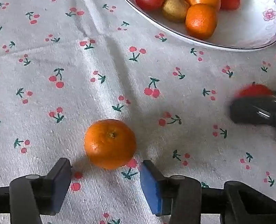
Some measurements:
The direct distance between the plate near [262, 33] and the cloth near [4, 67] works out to 9.5in.
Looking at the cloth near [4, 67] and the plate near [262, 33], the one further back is the plate.
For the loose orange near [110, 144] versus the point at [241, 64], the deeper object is the point at [241, 64].
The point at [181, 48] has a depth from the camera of 8.7in.
